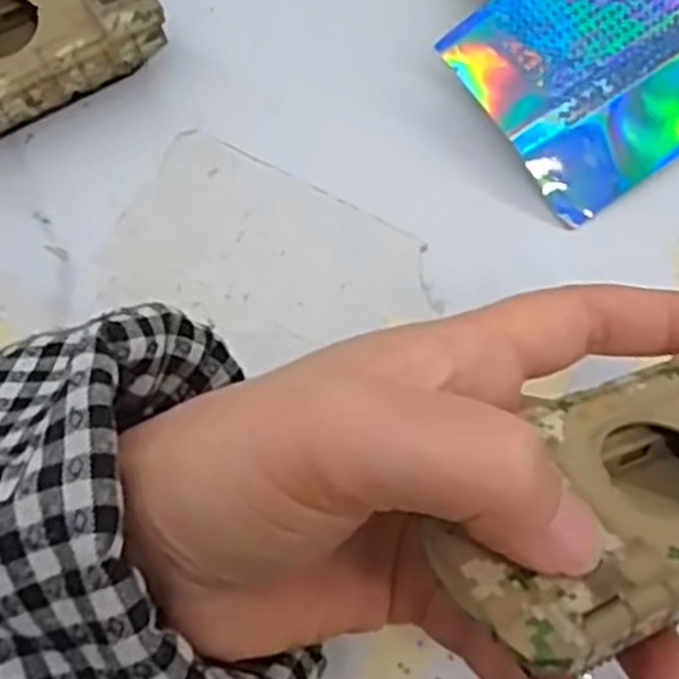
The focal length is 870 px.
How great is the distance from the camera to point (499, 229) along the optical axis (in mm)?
275

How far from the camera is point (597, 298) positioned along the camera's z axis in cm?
20.9

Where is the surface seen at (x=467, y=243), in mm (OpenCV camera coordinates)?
(41, -31, 274)

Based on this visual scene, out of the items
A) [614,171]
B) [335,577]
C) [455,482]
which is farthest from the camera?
[614,171]

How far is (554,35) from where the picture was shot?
0.883ft

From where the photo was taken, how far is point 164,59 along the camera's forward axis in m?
0.295

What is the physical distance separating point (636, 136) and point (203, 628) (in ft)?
0.632

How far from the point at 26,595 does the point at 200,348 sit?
2.83 inches

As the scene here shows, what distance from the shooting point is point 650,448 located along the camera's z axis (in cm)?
19.5

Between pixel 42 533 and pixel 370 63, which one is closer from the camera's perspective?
pixel 42 533

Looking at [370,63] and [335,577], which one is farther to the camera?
[370,63]

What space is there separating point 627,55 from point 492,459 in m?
0.181

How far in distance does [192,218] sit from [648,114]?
14.9 cm

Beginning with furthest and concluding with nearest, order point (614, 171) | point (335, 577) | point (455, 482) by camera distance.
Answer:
1. point (614, 171)
2. point (335, 577)
3. point (455, 482)

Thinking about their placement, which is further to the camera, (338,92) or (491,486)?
(338,92)

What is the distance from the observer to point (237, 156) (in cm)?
28.4

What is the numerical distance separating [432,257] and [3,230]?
136mm

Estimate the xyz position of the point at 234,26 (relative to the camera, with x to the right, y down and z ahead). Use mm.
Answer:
(-36, -110, 300)

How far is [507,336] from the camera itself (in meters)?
0.196

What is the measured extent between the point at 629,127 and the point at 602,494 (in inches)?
5.65

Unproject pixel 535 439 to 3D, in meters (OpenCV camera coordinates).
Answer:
(0.032, 0.016, 0.143)

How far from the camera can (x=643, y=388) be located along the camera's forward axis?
0.195 m

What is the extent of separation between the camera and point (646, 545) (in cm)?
16.0
